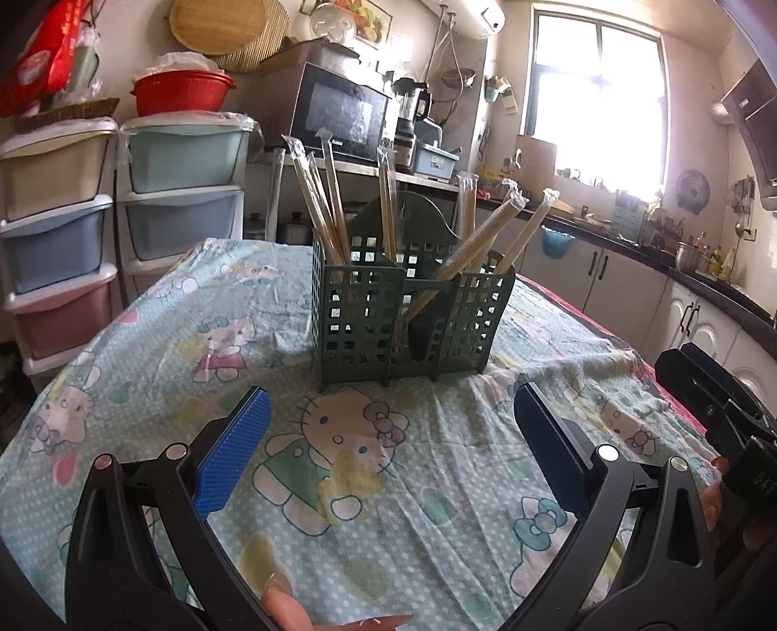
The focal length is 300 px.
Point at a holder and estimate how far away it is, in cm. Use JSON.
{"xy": [363, 340], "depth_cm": 23.9}
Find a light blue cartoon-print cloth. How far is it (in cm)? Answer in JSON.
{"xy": [406, 496], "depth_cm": 15.8}
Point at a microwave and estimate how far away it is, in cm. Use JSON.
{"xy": [300, 99], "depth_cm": 63.6}
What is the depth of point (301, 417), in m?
0.205
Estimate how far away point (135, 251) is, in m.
0.506
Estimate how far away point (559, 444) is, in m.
0.072
